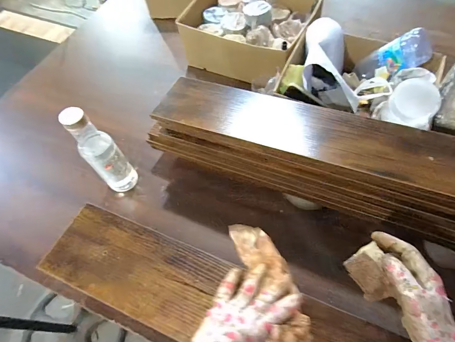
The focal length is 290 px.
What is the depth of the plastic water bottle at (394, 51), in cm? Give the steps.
Edge pixels: (359, 78), (429, 40)
Physical span ~ 18.3 cm
Apparent span = sqrt((429 - 359)**2 + (78 - 40)**2) = 80 px
Distance = focal length * physical span / apparent span = 290 * 18.3 / 80 = 66.3 cm
